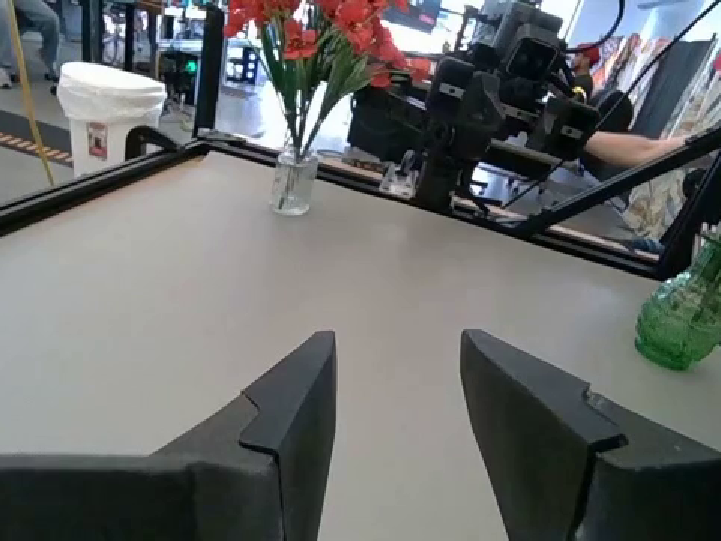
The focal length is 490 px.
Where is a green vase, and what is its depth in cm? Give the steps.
Position in the image: (685, 313)
Edge pixels: (666, 365), (713, 240)
Size in the image = √((713 − 666)² + (365 − 240)²) = 134 px
Physical size ≈ 13.0 cm
Distance = focal length × physical size ÷ size in the image = 490 × 13.0 ÷ 134 = 47.5 cm
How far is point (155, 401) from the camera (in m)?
0.29
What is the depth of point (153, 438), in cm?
27.2
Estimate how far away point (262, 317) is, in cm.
39.6
